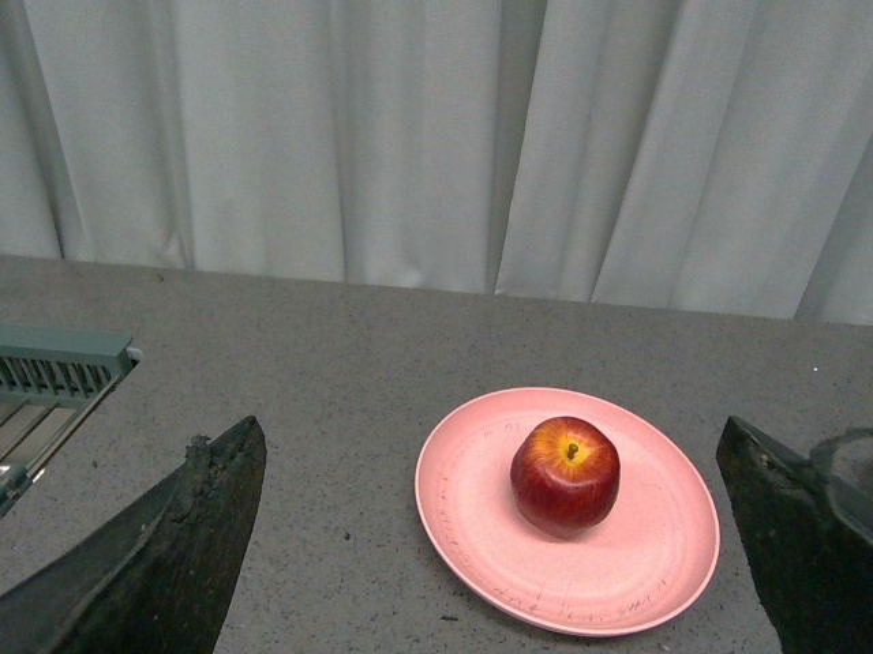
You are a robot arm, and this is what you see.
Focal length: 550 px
distance camera the grey-green slatted fixture @ column 55, row 369
about 0.603 m
Need depth of the apple @ column 566, row 474 from the camera.
about 0.372 m
Grasp planning: width of the apple @ column 566, row 474?
about 0.074 m
